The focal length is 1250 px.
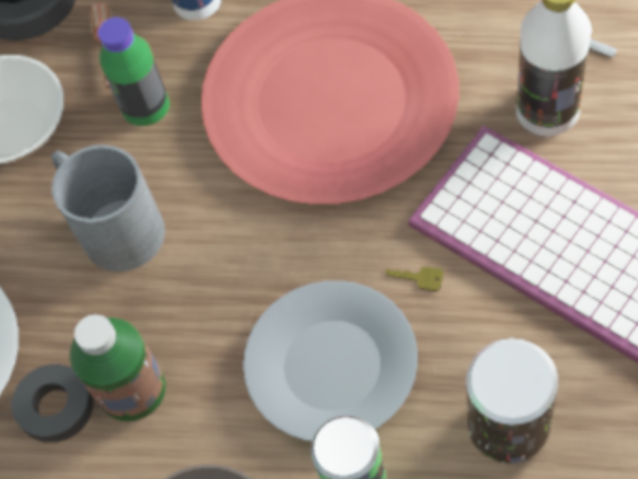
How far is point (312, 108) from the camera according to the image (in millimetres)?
1273

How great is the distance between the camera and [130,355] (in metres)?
1.06

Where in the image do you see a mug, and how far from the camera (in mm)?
(101, 194), 1226 mm

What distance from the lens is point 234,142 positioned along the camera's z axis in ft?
4.11

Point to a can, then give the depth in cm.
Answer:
[510, 400], 99.2 cm

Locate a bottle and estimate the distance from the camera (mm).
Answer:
(117,368), 1055 mm

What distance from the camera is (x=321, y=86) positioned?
1.28 m

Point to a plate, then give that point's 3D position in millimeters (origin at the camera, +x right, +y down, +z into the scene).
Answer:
(329, 357), at (9, 108, 1143)

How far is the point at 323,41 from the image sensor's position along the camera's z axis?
1311 millimetres

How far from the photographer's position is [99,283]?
1210mm

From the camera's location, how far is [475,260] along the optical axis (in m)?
1.16
